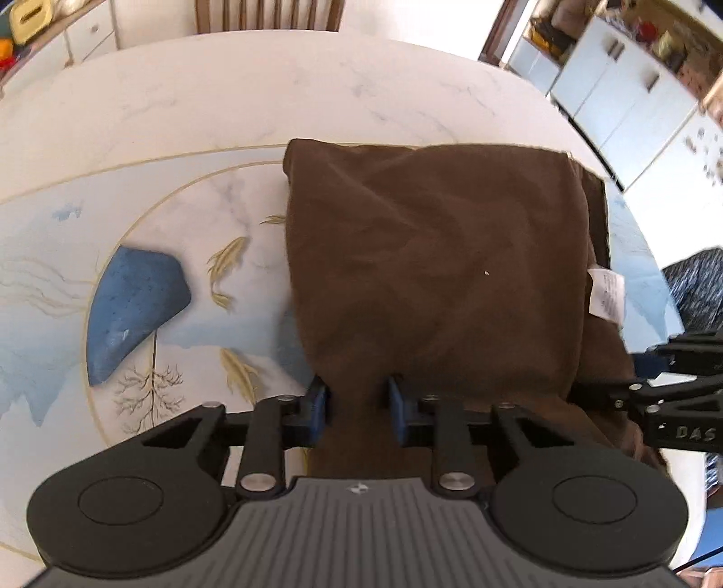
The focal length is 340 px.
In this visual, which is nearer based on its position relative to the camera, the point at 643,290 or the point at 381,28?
the point at 643,290

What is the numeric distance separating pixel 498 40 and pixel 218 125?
297.4 centimetres

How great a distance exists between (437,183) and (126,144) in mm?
255

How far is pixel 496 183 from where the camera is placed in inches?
7.46

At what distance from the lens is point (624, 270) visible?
28.6 cm

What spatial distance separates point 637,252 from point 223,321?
16.72 inches

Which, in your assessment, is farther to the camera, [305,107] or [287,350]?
[305,107]

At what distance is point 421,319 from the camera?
147 millimetres

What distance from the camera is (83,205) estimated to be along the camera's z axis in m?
0.183

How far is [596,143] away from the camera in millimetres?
1566

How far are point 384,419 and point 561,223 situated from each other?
0.166 m

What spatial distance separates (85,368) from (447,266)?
0.204 m

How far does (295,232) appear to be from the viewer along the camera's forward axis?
157 mm

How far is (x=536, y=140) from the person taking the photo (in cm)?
33.7

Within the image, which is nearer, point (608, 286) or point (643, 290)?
point (608, 286)

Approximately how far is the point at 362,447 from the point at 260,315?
0.090 metres

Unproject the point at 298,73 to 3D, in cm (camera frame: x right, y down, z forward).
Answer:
(-6.8, -24.3, 29.7)

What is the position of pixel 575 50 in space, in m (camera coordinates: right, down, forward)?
(1.426, -1.693, 1.456)

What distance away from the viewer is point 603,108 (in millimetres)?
1425

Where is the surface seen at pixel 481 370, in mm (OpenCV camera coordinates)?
(56, 32, 152)

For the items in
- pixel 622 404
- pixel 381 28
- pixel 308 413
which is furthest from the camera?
pixel 381 28

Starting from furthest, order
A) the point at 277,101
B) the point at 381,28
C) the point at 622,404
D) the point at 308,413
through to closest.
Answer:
the point at 381,28 > the point at 277,101 > the point at 622,404 > the point at 308,413

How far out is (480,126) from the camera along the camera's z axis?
0.317 m
